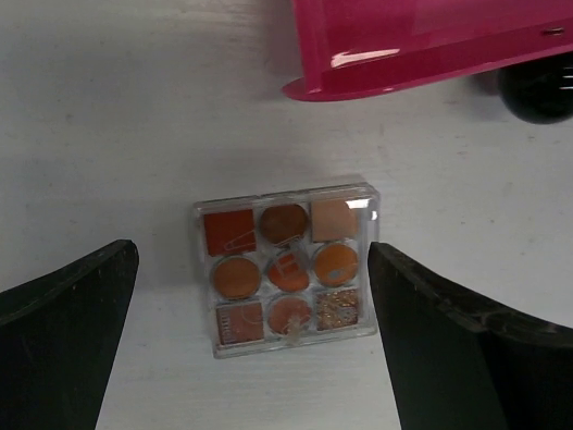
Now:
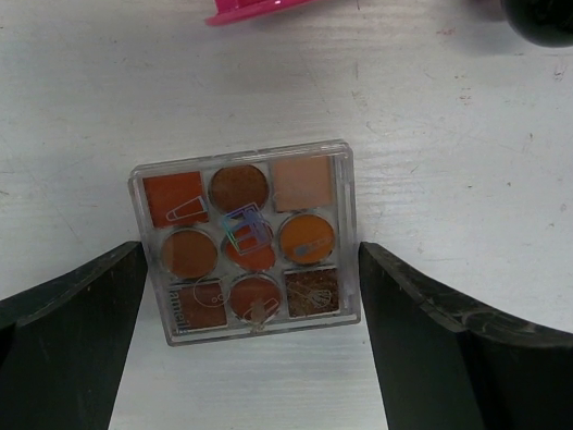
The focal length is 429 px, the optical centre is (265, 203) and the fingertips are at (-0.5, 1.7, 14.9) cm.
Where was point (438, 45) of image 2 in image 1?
[445, 112]
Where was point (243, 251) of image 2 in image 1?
[286, 275]
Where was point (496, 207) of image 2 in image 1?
[481, 239]
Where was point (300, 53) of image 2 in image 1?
[340, 114]
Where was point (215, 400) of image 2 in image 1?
[246, 407]
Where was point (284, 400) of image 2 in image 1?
[304, 405]
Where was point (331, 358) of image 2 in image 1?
[344, 367]
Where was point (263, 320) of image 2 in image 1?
[297, 334]
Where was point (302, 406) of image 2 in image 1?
[318, 410]
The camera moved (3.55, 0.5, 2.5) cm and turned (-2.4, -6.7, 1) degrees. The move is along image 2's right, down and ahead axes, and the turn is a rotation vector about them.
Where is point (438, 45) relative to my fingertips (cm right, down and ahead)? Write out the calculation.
In image 1: (445, 112)
Lens distortion: small
Without the rotation = (445, 112) rotated by (2.4, 6.7, -1) degrees = (508, 83)
Parallax in x = 508 - 438 = 70 px
Pixels from centre = 508 - 265 = 243 px
Depth = (focal length · move right - pixels from centre · move ahead) / parallax = (429 · 3.55 - 243 · 2.5) / 70 = (1522.95 - 607.5) / 70 = 915.45 / 70 = 13.1 cm
Right of the camera = (x - centre x) · depth / focal length = (438 - 265) · 13.1 / 429 = 5.3 cm
Down from the camera = (y - centre y) · depth / focal length = (45 - 203) · 13.1 / 429 = -4.8 cm
Offset = (right, down, depth) - fingertips = (5.3, -4.8, 13.1) - (-0.5, 1.7, 14.9) = (5.8, -6.5, -1.8) cm
Is that point where the fingertips would close? no
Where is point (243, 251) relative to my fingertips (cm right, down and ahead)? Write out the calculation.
In image 1: (286, 275)
Lens distortion: small
Without the rotation = (286, 275) rotated by (2.4, 6.7, -1) degrees = (338, 257)
Parallax in x = 338 - 243 = 95 px
Pixels from centre = 338 - 265 = 73 px
Depth = (focal length · move right - pixels from centre · move ahead) / parallax = (429 · 3.55 - 73 · 2.5) / 95 = (1522.95 - 182.5) / 95 = 1340.45 / 95 = 14.1 cm
Right of the camera = (x - centre x) · depth / focal length = (243 - 265) · 14.1 / 429 = -0.7 cm
Down from the camera = (y - centre y) · depth / focal length = (251 - 203) · 14.1 / 429 = 1.6 cm
Offset = (right, down, depth) - fingertips = (-0.7, 1.6, 14.1) - (-0.5, 1.7, 14.9) = (-0.2, -0.1, -0.8) cm
Is that point where the fingertips would close? yes
